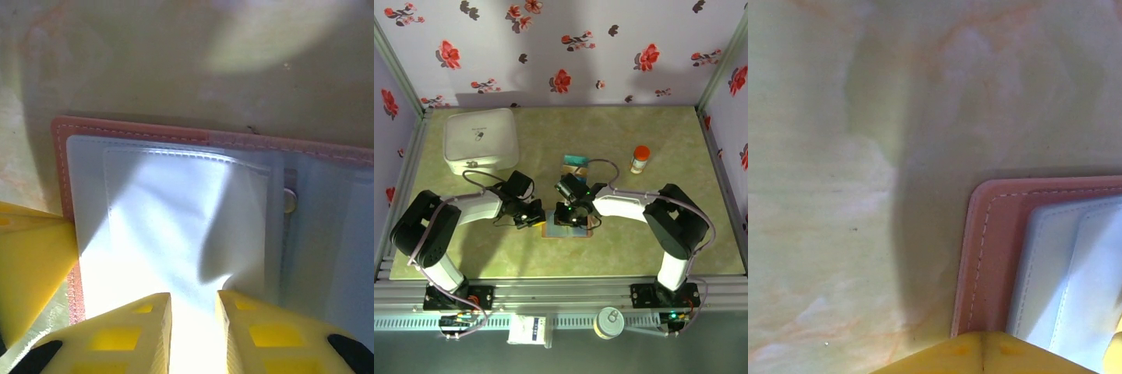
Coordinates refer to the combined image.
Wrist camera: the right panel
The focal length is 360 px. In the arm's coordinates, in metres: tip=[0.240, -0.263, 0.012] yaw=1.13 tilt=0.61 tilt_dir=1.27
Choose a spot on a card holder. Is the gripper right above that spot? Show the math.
Card holder: at (993, 262)
Where the gripper would land: (983, 328)
Error right in the picture ~ 0.001 m
Error up in the picture ~ 0.021 m
Picture right, in the arm's axes = (cos(yaw), sin(yaw)) = (cos(1.13), sin(1.13)) = (0.427, 0.904)
Picture up, in the arm's axes = (-sin(yaw), cos(yaw)) = (-0.904, 0.427)
Move = error right * picture right + error up * picture up = 0.001 * (0.427, 0.904) + 0.021 * (-0.904, 0.427) = (-0.019, 0.010) m
Target = tip + move = (0.240, -0.263) + (-0.019, 0.010) = (0.221, -0.253) m
Distance to move = sqrt((-0.019)**2 + 0.010**2) = 0.021 m
Lined up (within 0.02 m)? 0.021 >= 0.02, so no
